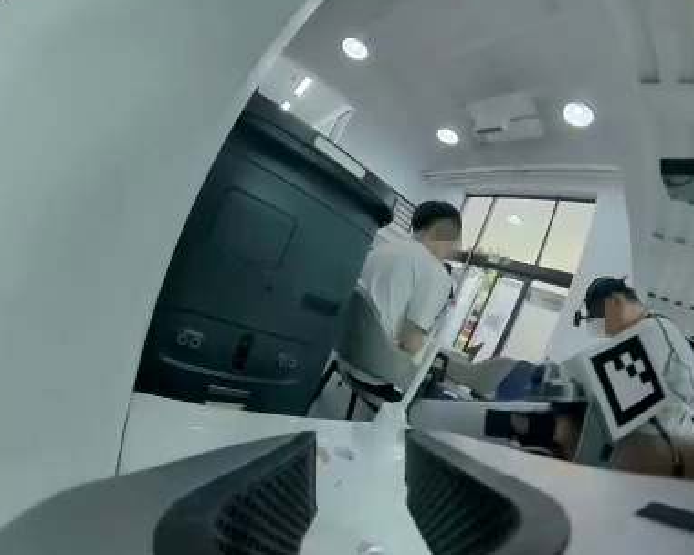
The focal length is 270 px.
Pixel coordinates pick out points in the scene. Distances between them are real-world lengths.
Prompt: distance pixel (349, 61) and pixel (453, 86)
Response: Close to 6.8 ft.

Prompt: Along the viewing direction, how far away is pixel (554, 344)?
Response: It's 12.7 ft away.

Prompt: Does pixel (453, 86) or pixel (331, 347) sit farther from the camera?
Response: Pixel (453, 86), I'd say.

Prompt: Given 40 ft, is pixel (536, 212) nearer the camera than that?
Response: yep

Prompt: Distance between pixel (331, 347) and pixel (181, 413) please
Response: Best guess: 1.4 ft.

